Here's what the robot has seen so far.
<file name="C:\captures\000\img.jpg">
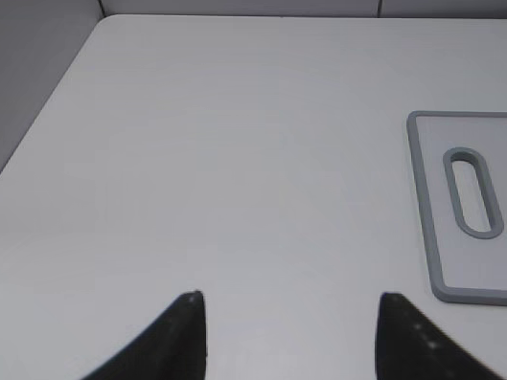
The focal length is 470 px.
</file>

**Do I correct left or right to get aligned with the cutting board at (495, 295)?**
right

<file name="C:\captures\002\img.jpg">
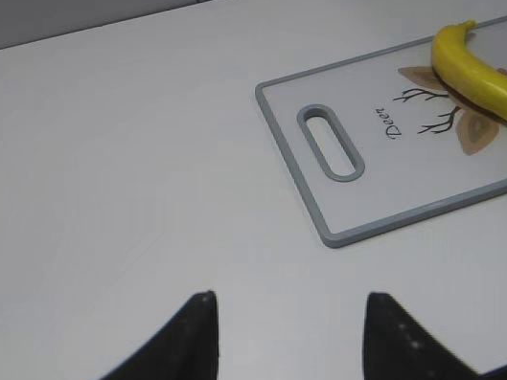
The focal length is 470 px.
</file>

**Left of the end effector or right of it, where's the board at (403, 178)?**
right

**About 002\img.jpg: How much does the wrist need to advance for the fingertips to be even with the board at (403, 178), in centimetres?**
30.0

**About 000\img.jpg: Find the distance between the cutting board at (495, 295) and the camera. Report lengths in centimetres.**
35.8

